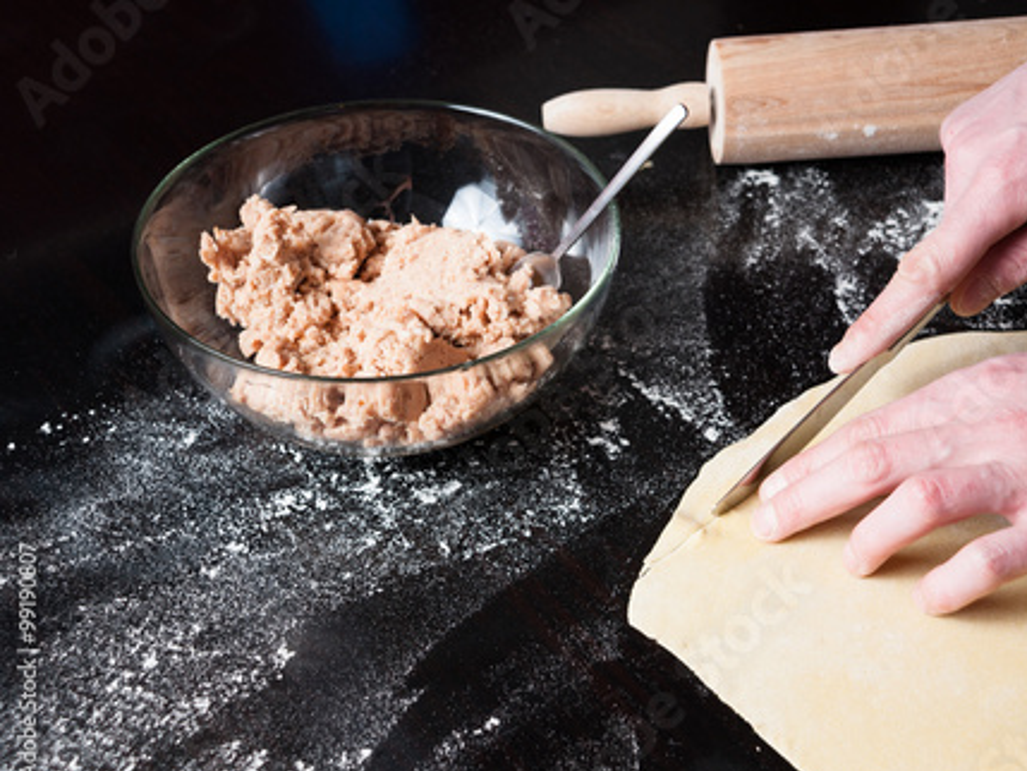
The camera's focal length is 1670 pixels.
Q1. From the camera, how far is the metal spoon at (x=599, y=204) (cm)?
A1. 79 centimetres

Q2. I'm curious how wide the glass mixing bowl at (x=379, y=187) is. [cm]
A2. 24 centimetres

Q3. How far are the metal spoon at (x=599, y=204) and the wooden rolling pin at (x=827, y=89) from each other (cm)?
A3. 18 centimetres

